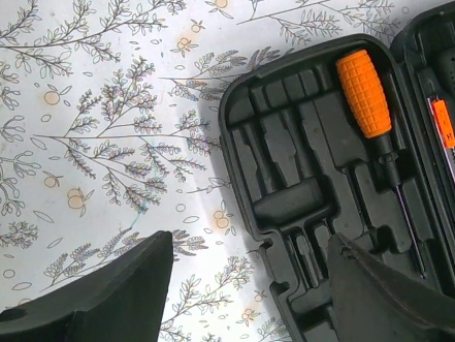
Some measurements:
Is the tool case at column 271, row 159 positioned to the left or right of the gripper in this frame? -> Right.
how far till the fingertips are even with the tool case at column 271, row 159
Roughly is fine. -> 4in.
